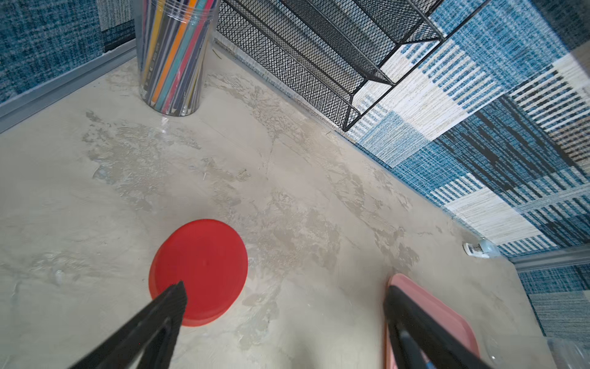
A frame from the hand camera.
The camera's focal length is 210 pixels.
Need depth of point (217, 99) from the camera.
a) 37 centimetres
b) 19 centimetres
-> a
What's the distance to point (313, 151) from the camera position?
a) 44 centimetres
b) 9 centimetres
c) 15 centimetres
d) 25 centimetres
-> a
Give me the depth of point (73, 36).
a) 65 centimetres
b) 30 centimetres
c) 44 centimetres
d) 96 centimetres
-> b
